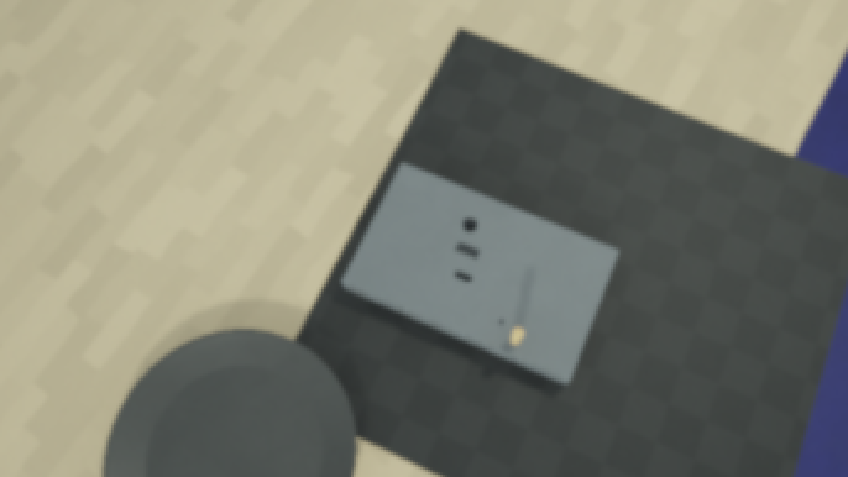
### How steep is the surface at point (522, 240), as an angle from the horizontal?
0°

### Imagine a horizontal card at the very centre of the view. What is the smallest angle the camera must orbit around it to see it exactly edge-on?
72°

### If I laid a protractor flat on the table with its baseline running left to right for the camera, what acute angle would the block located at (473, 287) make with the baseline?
24°

